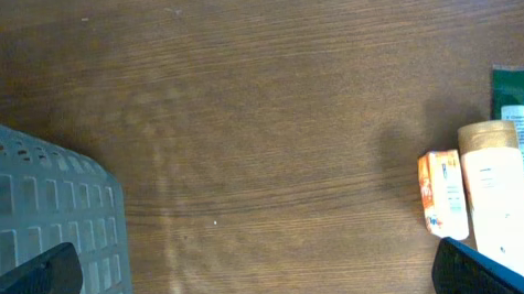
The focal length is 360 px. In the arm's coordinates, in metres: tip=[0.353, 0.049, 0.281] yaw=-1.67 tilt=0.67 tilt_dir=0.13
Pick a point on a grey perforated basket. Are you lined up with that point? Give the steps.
Grey perforated basket: pixel (9, 195)
Going straight down, the gripper lands at: (305, 220)
Error right in the picture ~ -0.178 m
Error up in the picture ~ 0.019 m
Picture right, in the arm's axes = (cos(yaw), sin(yaw)) = (cos(-1.67), sin(-1.67)) = (-0.099, -0.995)
Picture up, in the arm's axes = (-sin(yaw), cos(yaw)) = (0.995, -0.099)
Move = error right * picture right + error up * picture up = -0.178 * (-0.099, -0.995) + 0.019 * (0.995, -0.099) = (0.037, 0.175) m
New position = tip + move = (0.353, 0.049) + (0.037, 0.175) = (0.390, 0.224) m
Length of the move = sqrt(0.037**2 + 0.175**2) = 0.179 m
Lined up (within 0.02 m)? 0.179 >= 0.02, so no
